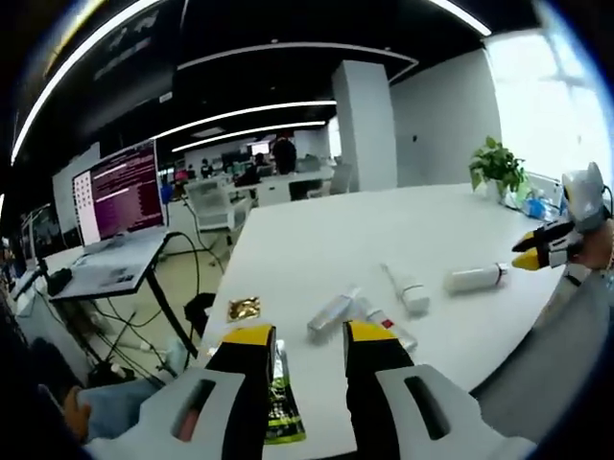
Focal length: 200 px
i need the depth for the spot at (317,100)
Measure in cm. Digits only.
436.0
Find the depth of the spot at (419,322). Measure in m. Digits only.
0.262
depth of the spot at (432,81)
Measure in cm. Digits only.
229.9
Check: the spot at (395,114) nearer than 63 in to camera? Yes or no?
No
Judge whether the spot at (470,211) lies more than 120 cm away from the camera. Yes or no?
No
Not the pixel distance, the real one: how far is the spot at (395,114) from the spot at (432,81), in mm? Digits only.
1244
